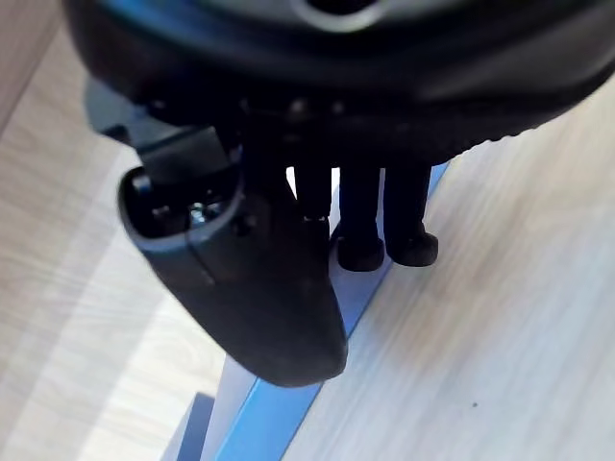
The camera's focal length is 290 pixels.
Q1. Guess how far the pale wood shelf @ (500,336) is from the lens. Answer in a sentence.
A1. Seen from the camera, the pale wood shelf @ (500,336) lies at a depth of 0.098 m.

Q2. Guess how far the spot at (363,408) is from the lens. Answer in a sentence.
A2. Seen from the camera, the spot at (363,408) lies at a depth of 0.142 m.

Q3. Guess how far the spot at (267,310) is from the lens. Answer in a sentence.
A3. Seen from the camera, the spot at (267,310) lies at a depth of 0.069 m.

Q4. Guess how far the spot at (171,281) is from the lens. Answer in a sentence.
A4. Seen from the camera, the spot at (171,281) lies at a depth of 0.060 m.

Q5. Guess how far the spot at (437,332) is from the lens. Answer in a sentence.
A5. Seen from the camera, the spot at (437,332) lies at a depth of 0.122 m.

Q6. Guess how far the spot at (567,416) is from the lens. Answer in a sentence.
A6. Seen from the camera, the spot at (567,416) lies at a depth of 0.073 m.

